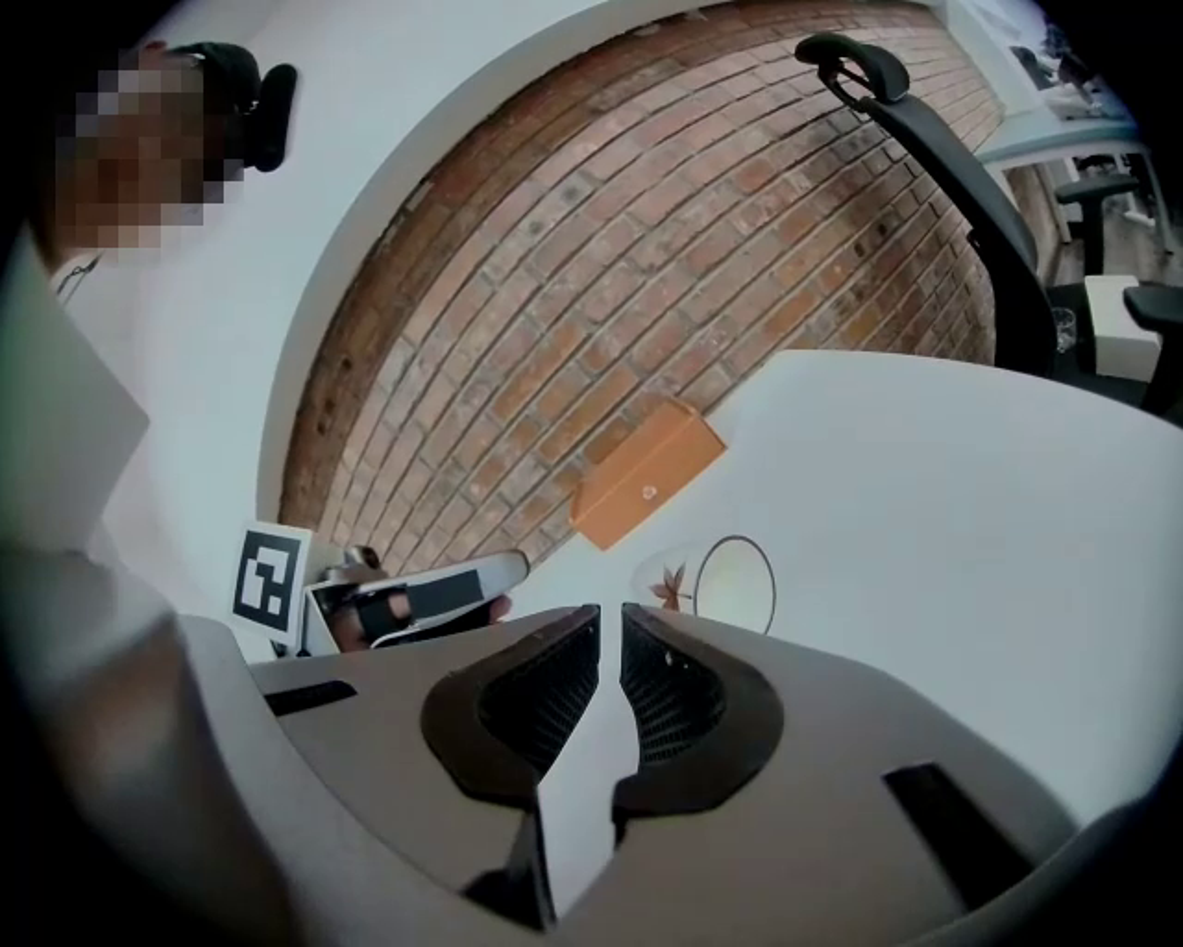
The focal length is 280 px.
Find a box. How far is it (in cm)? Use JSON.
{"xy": [675, 444], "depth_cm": 36.4}
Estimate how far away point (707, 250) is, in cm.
38.4
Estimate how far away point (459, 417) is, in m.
0.504
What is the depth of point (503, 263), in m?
0.402
